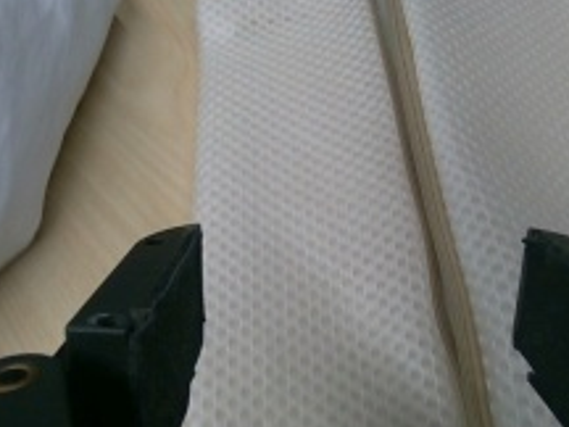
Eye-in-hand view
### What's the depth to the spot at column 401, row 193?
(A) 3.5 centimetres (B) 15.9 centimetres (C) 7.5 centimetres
B

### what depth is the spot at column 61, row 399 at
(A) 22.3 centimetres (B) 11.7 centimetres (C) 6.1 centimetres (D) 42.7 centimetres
C

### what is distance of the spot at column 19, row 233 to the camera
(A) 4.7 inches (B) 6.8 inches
B

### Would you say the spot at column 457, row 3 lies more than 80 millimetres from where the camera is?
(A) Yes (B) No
A

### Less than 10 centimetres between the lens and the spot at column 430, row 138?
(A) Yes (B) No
B

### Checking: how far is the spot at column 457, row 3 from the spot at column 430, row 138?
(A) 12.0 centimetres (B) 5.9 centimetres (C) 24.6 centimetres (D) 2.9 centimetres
B

